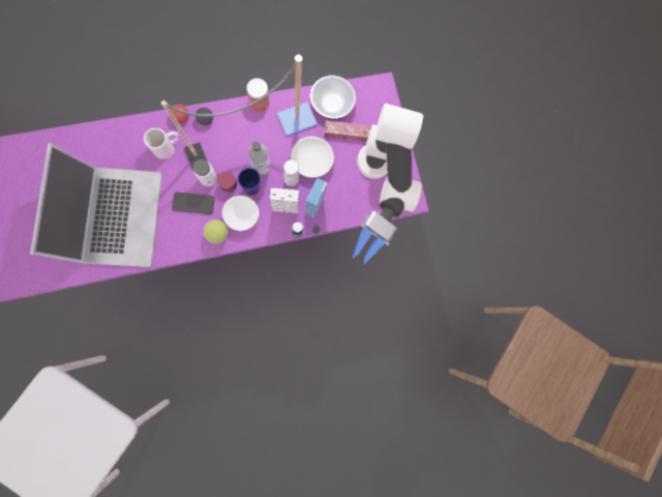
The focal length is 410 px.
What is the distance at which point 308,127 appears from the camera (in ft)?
5.116

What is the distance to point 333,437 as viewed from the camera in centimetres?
208.1

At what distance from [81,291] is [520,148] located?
8.273 feet

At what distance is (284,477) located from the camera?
2.031 m

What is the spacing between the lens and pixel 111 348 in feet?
6.720

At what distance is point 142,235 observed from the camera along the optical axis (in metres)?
1.439

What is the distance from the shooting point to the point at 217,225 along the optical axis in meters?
1.411

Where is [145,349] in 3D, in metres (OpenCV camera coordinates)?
(-0.927, 0.503, 2.062)

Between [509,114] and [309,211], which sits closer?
[309,211]

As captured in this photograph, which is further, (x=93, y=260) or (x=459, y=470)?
(x=459, y=470)

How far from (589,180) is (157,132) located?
2.340 m

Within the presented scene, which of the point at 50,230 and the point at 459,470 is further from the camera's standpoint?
the point at 459,470

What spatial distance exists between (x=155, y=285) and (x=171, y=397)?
1.838 ft

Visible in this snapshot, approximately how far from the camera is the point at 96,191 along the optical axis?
1448mm

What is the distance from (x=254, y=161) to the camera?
1.377 meters

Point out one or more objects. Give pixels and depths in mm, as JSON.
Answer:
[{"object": "box", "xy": [347, 130], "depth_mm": 1541}, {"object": "jar", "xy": [205, 172], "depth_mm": 1379}, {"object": "laptop", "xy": [95, 212], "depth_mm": 1435}, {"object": "mug", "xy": [157, 140], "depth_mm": 1491}]

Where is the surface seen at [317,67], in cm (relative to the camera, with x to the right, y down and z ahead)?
(-8.0, -103.9, 237.9)

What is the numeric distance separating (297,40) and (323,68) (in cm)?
22.5
